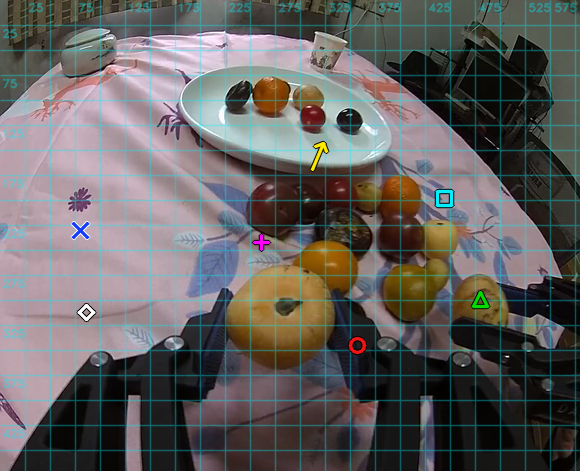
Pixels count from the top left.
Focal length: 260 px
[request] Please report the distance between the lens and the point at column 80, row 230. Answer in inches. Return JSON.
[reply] {"value_in": 6.2}
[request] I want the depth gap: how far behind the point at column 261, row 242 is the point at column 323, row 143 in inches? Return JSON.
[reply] {"value_in": 3.9}
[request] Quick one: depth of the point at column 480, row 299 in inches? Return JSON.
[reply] {"value_in": 4.5}
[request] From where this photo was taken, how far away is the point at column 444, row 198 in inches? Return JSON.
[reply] {"value_in": 11.3}
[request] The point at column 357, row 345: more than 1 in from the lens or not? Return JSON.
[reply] {"value": true}
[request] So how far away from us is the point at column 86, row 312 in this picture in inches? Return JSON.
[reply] {"value_in": 5.0}
